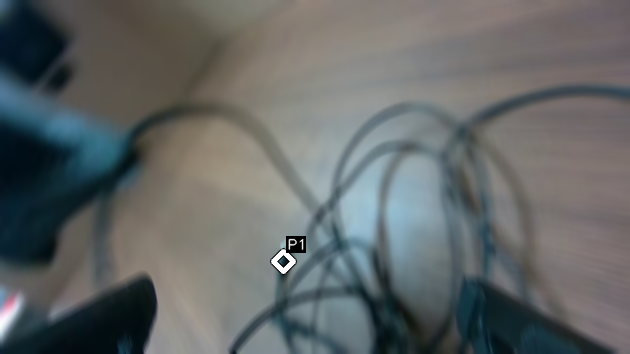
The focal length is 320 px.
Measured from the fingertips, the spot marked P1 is 0.20 m away.
